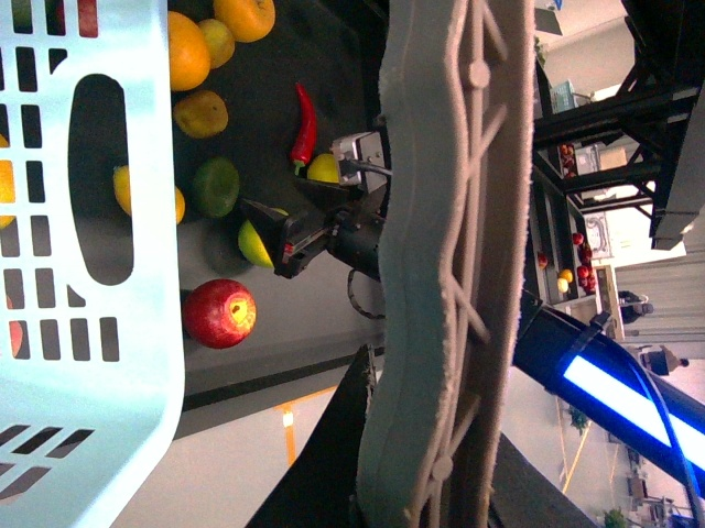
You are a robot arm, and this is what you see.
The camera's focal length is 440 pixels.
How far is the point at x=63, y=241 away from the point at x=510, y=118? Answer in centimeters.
roughly 26.9 centimeters
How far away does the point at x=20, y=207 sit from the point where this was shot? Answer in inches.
roughly 9.3 inches
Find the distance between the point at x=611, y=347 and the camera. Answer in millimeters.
roughly 310 millimeters
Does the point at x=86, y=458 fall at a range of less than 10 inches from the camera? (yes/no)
yes
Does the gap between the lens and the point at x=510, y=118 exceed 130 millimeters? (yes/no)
no
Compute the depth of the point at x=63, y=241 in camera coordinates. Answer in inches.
roughly 10.0 inches
